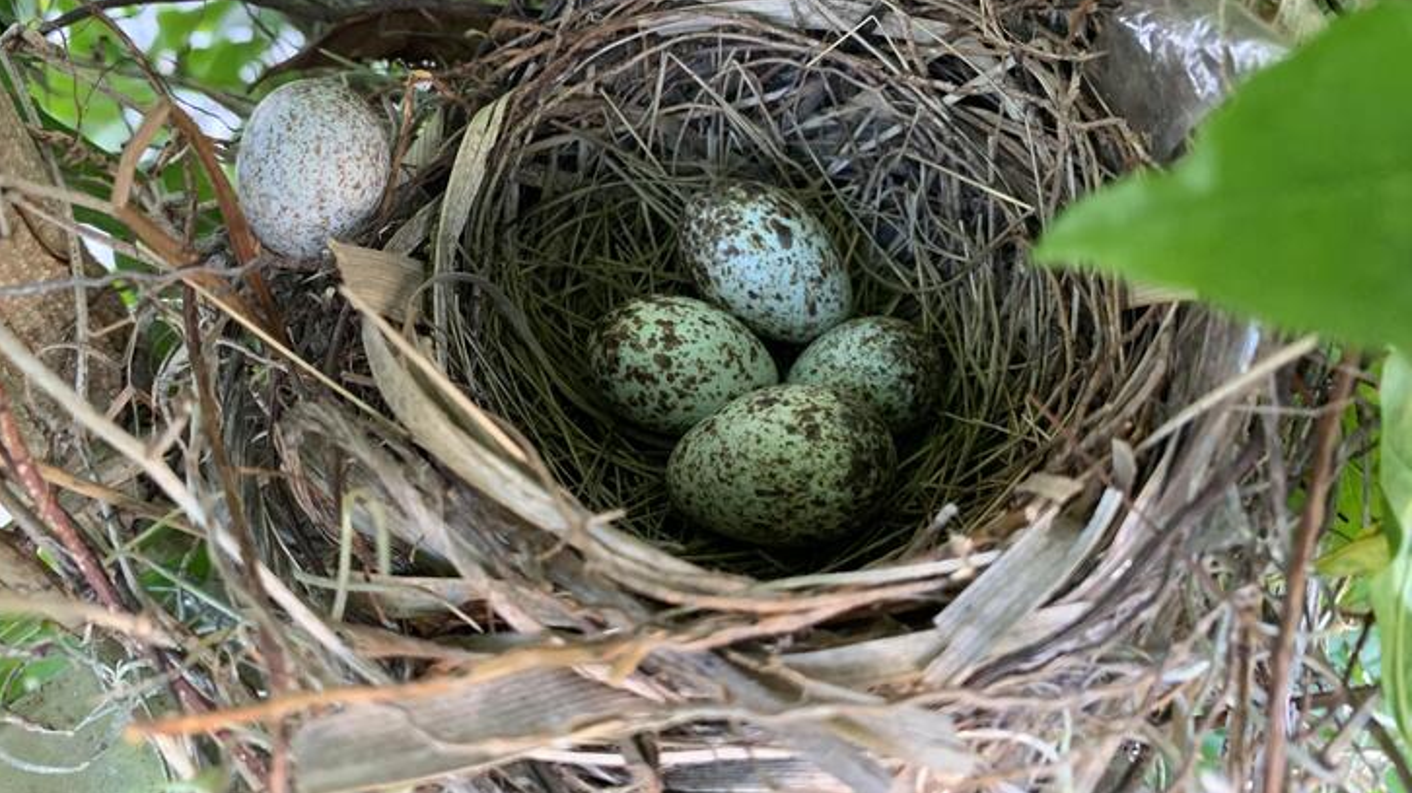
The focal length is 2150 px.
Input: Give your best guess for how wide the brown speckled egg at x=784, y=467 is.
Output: about 20 mm
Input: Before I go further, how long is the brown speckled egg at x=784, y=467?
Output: about 28 mm
